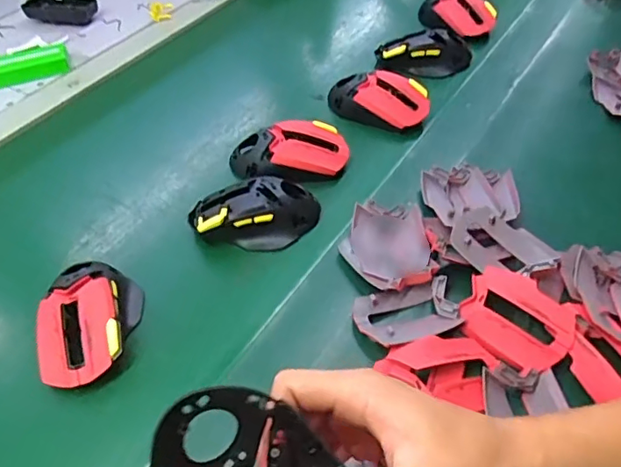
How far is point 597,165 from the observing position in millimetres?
538

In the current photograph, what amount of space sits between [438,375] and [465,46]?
0.47 metres

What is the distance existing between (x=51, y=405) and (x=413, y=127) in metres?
0.43

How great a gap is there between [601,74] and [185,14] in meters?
0.55

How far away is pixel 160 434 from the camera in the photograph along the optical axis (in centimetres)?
22.7

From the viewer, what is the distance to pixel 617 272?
429 millimetres

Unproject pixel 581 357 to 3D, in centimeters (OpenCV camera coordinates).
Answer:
(18.9, 8.6, 38.0)

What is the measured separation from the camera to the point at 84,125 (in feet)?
1.96

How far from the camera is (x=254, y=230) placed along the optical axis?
0.48 meters

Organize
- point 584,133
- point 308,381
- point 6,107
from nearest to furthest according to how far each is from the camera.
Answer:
point 308,381 < point 584,133 < point 6,107

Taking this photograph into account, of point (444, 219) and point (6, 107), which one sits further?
point (6, 107)

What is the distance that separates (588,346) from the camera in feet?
1.27

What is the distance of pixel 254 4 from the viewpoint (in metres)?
0.90

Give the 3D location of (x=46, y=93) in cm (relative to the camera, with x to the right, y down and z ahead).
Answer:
(-32.2, -17.0, 66.5)

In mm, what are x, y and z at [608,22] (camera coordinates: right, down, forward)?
(406, -287, 744)

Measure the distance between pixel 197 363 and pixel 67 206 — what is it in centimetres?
23.4

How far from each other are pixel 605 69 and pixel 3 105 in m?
0.71

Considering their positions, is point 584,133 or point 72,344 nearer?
point 72,344

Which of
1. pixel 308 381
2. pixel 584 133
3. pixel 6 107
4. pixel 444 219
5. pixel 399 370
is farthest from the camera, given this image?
pixel 6 107

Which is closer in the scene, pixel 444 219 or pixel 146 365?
pixel 146 365

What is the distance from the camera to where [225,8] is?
0.84 metres

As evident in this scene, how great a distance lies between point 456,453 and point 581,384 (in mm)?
174

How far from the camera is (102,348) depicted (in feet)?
1.31
